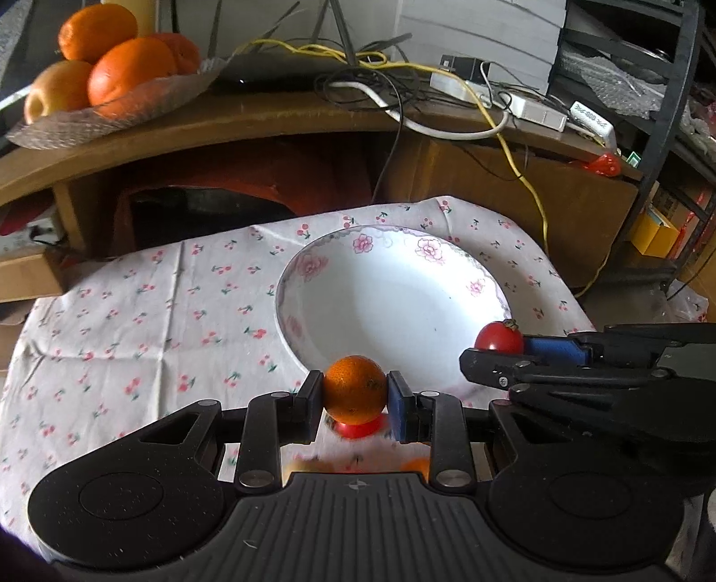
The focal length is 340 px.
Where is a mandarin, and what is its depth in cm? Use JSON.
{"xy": [354, 384], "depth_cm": 13.6}
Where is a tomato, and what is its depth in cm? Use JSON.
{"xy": [500, 336], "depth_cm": 16.7}
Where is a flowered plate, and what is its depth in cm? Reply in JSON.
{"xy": [401, 297], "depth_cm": 28.9}
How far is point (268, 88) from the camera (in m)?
0.326
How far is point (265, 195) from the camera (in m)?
0.344
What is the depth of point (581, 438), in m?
0.066
